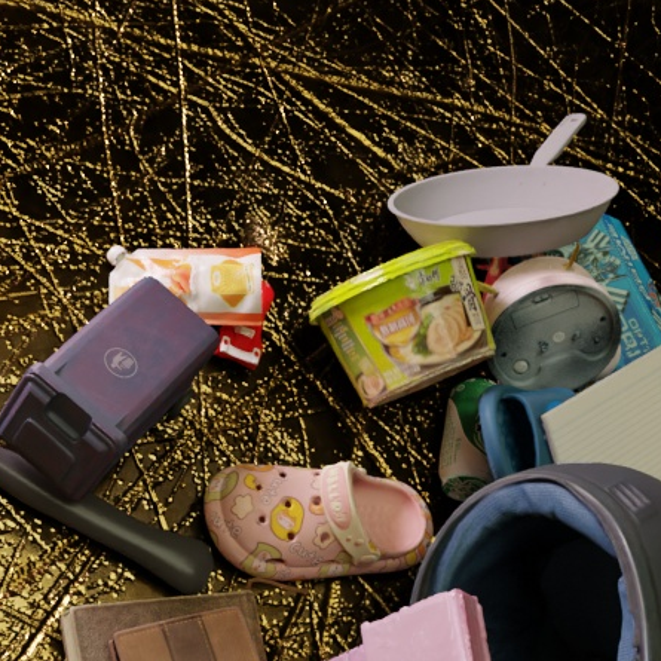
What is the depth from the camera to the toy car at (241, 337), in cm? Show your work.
Opposite edges: (264, 280), (248, 369)
Real size parallel to the image plane ~ 7.5 cm
Size in pixels = sqrt((264 - 248)**2 + (369 - 280)**2) = 90 px
Focal length ~ 1360 px
Distance from the camera = focal length * real size / size in pixels = 1360 * 7.5 / 90 = 113.3 cm
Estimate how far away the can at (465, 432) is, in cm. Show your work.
Opposite edges: (466, 380), (465, 499)
Real size parallel to the image plane ~ 10.1 cm
Size in pixels = sqrt((466 - 465)**2 + (499 - 380)**2) = 119 px
Distance from the camera = focal length * real size / size in pixels = 1360 * 10.1 / 119 = 115.4 cm
